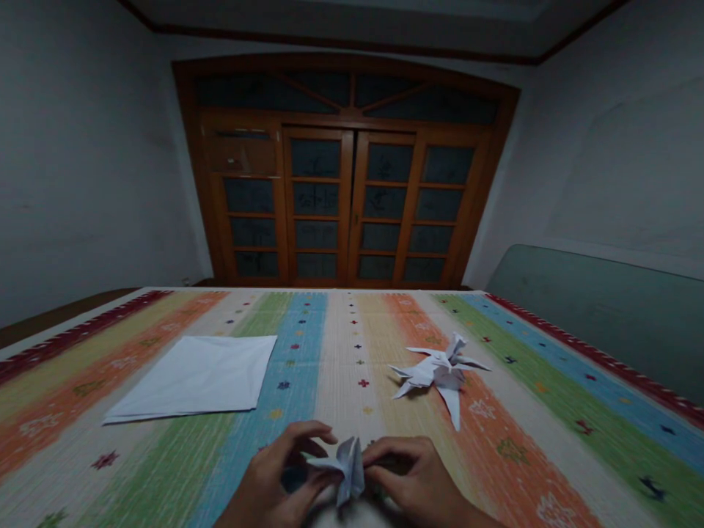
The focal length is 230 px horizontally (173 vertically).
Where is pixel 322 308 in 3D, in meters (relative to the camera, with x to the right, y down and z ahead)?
(-0.096, 0.194, 0.739)

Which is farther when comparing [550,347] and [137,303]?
[137,303]

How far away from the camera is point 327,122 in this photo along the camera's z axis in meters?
1.762

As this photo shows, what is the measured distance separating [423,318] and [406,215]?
68.66 inches

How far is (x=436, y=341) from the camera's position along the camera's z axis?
0.585 metres

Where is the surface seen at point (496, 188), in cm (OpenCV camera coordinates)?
(129.2, -90.0, 203.4)

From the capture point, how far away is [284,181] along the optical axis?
2008 mm

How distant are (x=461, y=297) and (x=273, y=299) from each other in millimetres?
704

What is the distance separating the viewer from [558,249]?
1.533 meters

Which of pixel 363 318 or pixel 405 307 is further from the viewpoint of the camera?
pixel 405 307

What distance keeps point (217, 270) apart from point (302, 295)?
2.010 meters

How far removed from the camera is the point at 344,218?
213.6cm

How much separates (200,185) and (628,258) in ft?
9.785

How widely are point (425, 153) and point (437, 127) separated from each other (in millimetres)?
270

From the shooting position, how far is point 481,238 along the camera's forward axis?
7.502 feet

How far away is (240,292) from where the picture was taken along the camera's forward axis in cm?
83.6

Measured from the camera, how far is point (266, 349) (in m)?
0.520

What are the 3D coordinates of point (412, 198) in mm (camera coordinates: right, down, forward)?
(552, -797, 2086)

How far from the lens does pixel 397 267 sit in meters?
2.498

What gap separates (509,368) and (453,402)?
200 millimetres
